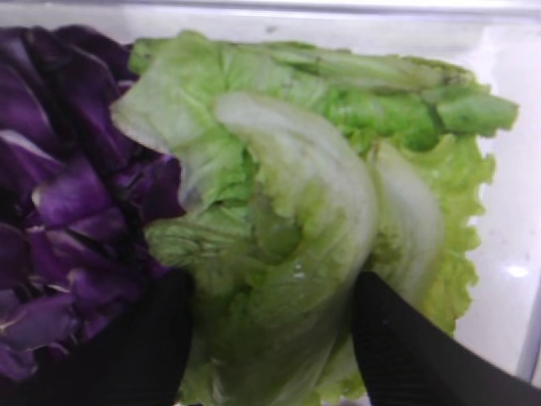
Operator: If you stretched a string from the surface at column 15, row 251 straight to the surface at column 401, row 356, how long would it be, in millimetres?
Robot: 107mm
Operator: From the surface at column 411, row 256, how far is the surface at column 182, row 277, in millimetres?
Robot: 60mm
Operator: Can you measure the surface at column 52, row 153 to the surface at column 55, row 122, in millimetres?
Robot: 8mm
